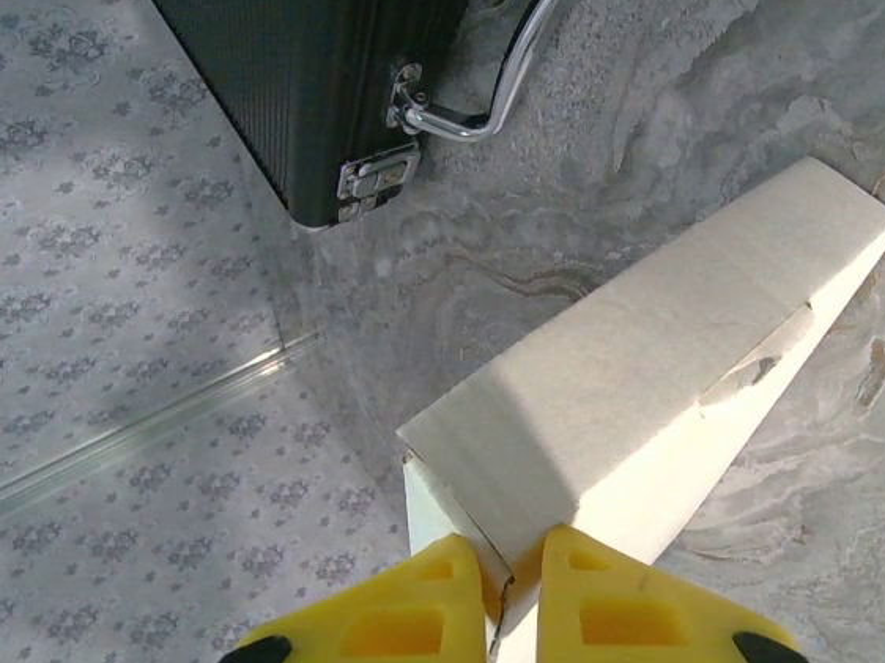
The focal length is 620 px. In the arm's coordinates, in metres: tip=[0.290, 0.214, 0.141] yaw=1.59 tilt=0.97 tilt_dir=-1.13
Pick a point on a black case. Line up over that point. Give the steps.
Black case: at (299, 43)
Spot straight below the gripper: (650, 464)
Gap right in the picture: about -0.189 m
Gap up in the picture: about 0.014 m
Picture right, in the arm's axes = (cos(yaw), sin(yaw)) = (cos(1.59), sin(1.59)) = (-0.019, 1.000)
Picture up, in the arm's axes = (-sin(yaw), cos(yaw)) = (-1.000, -0.019)
Move = gap right * picture right + gap up * picture up = -0.189 * (-0.019, 1.000) + 0.014 * (-1.000, -0.019) = (-0.010, -0.189) m
New position = tip + move = (0.290, 0.214) + (-0.010, -0.189) = (0.280, 0.025) m
Length of the move = sqrt((-0.010)^2 + (-0.189)^2) = 0.189 m
Already lined up (within 0.02 m)? 0.189 >= 0.02, so no
